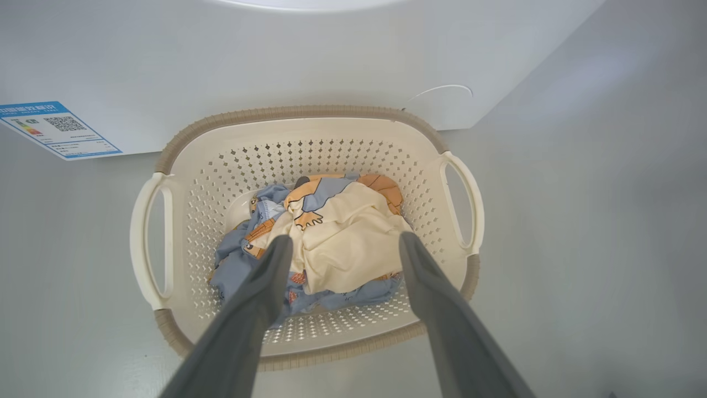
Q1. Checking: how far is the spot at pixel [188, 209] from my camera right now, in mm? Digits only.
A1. 255

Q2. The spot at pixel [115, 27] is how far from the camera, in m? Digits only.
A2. 0.173

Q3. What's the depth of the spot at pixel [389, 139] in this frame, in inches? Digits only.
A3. 12.6

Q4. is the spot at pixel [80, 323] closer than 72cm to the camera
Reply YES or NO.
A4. YES

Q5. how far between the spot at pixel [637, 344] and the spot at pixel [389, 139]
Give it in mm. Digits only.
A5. 520

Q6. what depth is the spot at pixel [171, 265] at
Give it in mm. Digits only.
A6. 221

